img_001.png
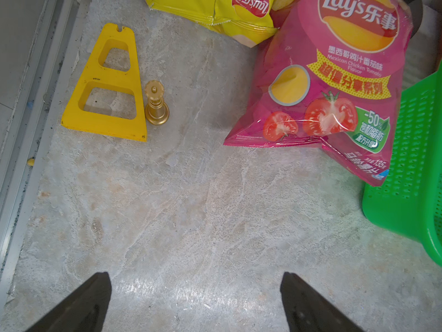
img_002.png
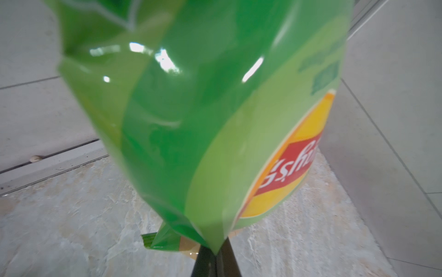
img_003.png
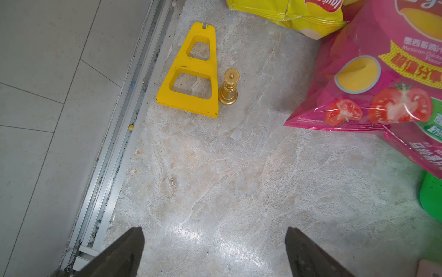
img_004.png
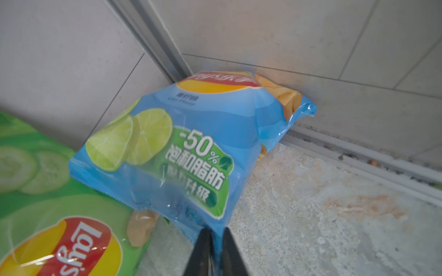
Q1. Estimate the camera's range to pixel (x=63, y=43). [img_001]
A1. Roughly 8.9 inches from the viewpoint.

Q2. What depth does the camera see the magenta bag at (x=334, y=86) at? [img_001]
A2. Close to 8.2 inches.

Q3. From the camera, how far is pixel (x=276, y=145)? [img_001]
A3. 9.5 inches, roughly.

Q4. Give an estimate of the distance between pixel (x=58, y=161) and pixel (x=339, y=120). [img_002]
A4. Close to 14.6 inches.

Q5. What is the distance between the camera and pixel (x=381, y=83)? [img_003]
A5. Close to 6.4 inches.

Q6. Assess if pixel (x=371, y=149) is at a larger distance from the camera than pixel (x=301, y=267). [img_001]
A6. No.

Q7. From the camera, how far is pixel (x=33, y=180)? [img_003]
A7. 7.6 inches from the camera.

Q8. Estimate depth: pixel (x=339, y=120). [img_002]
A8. Pixel (x=339, y=120) sits about 9.5 inches away.

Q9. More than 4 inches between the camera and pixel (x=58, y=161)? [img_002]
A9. Yes.

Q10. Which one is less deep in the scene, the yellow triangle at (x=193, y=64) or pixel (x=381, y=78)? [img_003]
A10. pixel (x=381, y=78)

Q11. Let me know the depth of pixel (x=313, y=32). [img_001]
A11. Looks like 8.3 inches.

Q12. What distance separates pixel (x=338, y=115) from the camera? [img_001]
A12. Looks like 8.1 inches.

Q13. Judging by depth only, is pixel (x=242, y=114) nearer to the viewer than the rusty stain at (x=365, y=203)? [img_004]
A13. Yes.

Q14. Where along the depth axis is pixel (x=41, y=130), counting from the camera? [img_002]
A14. Somewhere near 5.4 inches.

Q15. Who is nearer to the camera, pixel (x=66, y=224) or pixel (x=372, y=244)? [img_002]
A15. That's pixel (x=66, y=224).

